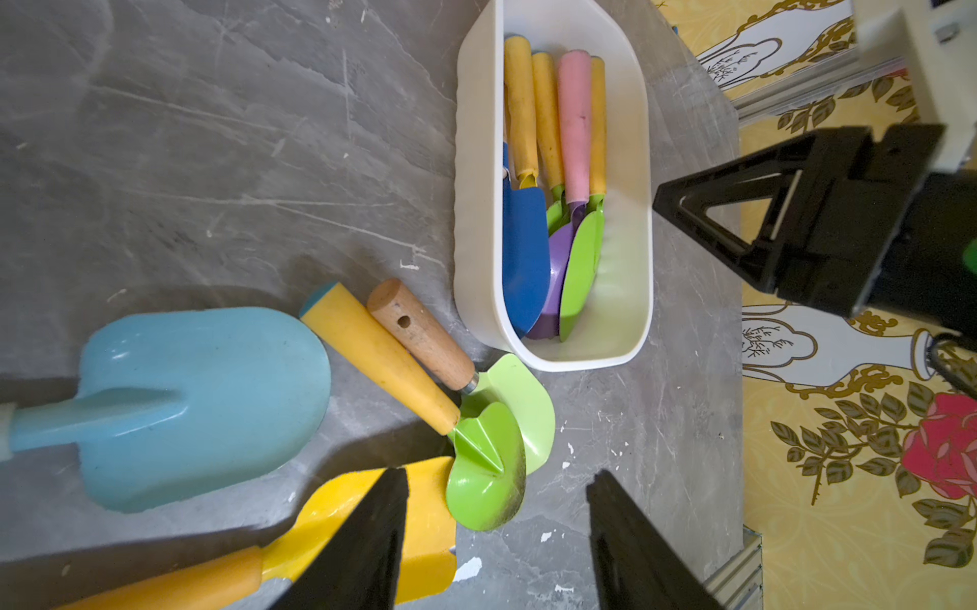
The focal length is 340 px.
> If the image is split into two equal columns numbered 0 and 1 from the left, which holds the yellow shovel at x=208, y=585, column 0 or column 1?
Column 0
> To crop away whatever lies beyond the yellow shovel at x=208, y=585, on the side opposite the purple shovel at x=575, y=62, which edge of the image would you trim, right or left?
Left
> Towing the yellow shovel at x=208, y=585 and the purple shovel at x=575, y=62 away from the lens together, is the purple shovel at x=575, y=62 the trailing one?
No
